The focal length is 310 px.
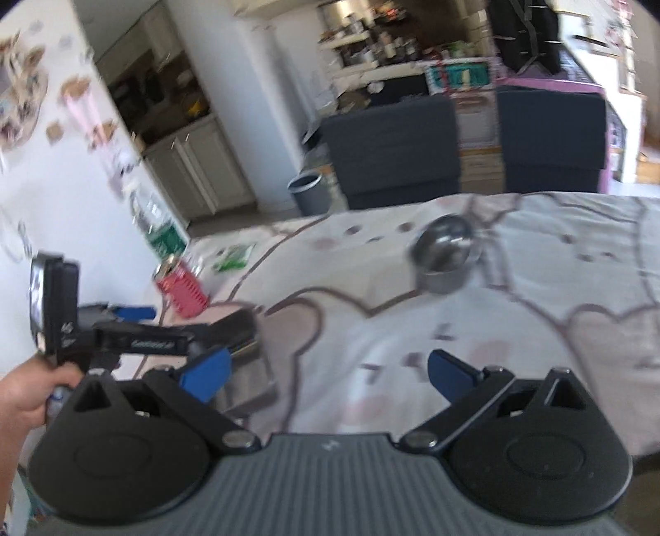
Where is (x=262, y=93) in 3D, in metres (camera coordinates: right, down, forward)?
(-0.430, -1.219, 1.701)

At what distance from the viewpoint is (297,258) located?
1.615 ft

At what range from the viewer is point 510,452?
46 mm

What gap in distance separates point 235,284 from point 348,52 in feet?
5.891

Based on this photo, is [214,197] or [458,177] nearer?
[458,177]

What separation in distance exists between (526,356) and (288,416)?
0.831ft

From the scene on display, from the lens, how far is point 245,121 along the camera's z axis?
187.6 centimetres

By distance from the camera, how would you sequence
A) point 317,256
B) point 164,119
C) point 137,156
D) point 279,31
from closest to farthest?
point 317,256
point 137,156
point 279,31
point 164,119

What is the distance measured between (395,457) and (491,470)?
1.9 cm

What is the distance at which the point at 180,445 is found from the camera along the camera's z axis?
50 millimetres

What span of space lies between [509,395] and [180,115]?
268.7 centimetres

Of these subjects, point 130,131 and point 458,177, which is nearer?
point 458,177

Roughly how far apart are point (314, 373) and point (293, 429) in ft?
0.226

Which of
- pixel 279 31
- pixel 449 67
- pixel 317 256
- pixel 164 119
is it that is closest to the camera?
pixel 317 256

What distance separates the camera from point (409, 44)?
137.8cm

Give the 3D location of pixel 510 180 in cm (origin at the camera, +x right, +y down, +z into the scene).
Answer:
(58.2, -32.2, 82.3)

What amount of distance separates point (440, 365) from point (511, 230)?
0.365 m

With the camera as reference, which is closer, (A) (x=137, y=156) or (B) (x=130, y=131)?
(A) (x=137, y=156)

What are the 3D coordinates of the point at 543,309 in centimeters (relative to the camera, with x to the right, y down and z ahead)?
(24.4, 3.2, 28.5)

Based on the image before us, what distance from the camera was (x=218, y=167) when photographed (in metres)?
2.234

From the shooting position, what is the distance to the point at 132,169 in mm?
945

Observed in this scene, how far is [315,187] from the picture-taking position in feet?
6.343

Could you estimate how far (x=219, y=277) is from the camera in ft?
1.730
